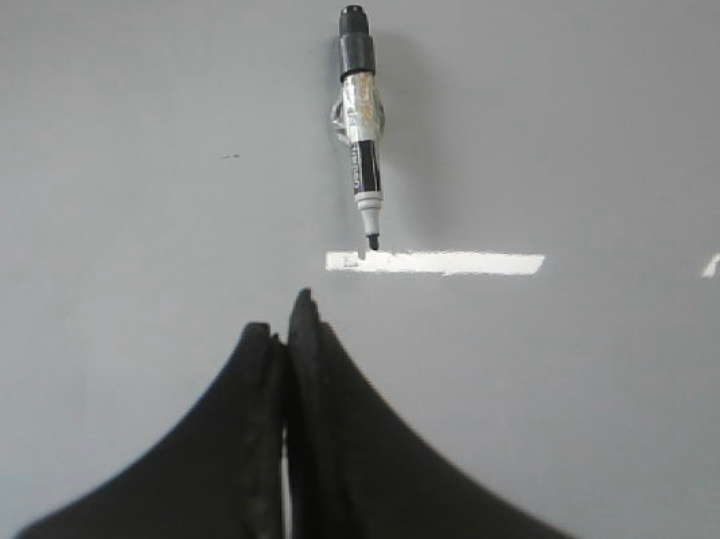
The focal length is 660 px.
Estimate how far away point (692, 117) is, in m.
0.38
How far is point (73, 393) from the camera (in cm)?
35.1
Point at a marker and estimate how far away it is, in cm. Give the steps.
Position in the image: (357, 114)
Edge pixels: (357, 6), (357, 206)
Apparent size = 206 - 6 = 200 px
Physical size ≈ 11.3 cm
Distance from the camera = focal length · physical size / apparent size = 660 · 11.3 / 200 = 37.3 cm
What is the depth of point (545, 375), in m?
0.36
